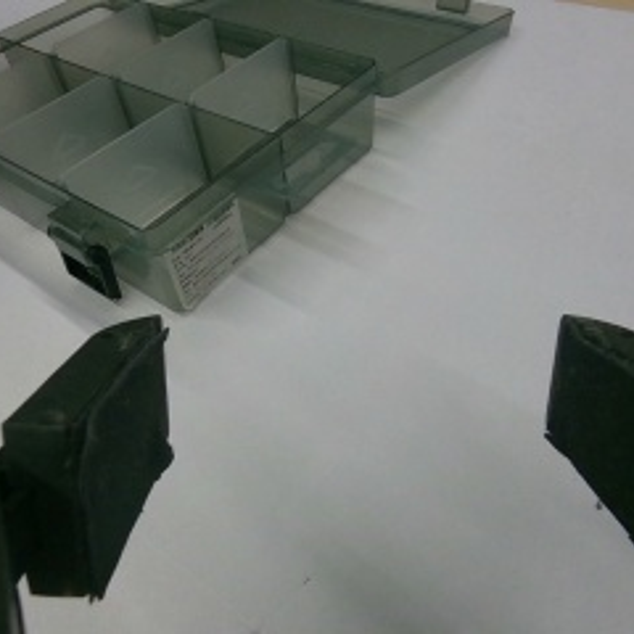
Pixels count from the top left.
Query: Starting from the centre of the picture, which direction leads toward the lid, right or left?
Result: right
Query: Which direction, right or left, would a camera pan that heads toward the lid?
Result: right
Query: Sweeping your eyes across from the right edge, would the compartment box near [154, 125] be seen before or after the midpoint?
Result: after
